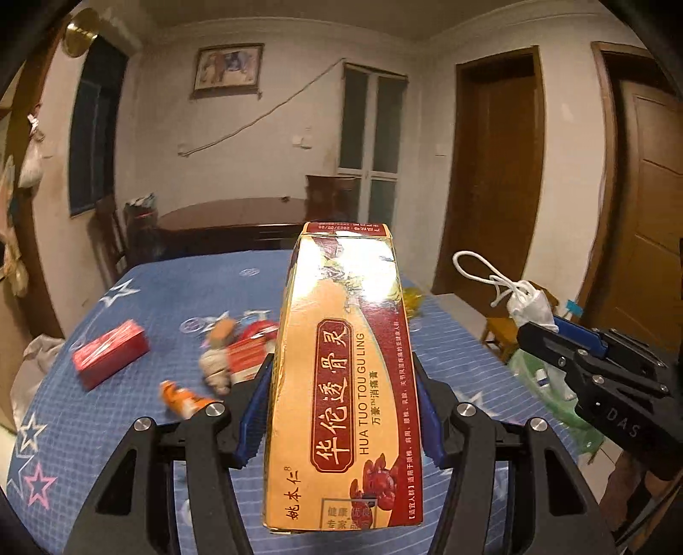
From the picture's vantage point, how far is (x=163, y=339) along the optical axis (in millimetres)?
358

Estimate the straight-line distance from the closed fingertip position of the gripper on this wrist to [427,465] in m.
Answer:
0.20

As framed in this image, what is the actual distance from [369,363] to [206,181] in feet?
7.62

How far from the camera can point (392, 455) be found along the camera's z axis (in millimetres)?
78

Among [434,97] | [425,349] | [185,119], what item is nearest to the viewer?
[425,349]

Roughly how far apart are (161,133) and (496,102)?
277.5cm

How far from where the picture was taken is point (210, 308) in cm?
45.5

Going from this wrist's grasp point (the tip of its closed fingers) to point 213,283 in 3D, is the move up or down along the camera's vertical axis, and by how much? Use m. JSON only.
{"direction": "up", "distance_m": 0.051}

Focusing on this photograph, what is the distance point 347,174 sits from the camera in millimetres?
2240

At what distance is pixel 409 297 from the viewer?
460 mm

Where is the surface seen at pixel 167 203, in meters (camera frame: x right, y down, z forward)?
(-1.536, -0.765, 1.821)

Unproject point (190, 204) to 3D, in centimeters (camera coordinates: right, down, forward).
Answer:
(-131.2, -74.3, 189.6)

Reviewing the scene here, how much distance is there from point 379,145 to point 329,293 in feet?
8.26

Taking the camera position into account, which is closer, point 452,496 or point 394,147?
point 452,496

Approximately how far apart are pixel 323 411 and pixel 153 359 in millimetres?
367

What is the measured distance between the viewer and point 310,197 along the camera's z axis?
210.8 cm

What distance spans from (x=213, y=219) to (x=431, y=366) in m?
1.24

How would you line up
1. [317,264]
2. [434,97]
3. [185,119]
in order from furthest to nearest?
[434,97]
[185,119]
[317,264]

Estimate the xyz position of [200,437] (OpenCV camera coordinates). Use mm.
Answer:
(-43, 45, 62)

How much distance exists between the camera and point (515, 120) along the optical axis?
50.72 inches

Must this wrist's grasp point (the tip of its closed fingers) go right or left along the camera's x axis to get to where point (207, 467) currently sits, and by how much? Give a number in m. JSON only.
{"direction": "left", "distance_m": 0.037}

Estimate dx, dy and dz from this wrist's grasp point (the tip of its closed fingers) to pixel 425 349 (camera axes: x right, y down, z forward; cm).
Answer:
(13.2, 5.9, 26.5)

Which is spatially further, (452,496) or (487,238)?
(487,238)

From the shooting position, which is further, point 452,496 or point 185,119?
point 185,119

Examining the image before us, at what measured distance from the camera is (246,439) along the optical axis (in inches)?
2.72

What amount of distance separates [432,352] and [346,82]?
245.2 cm

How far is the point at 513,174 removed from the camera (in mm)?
1445
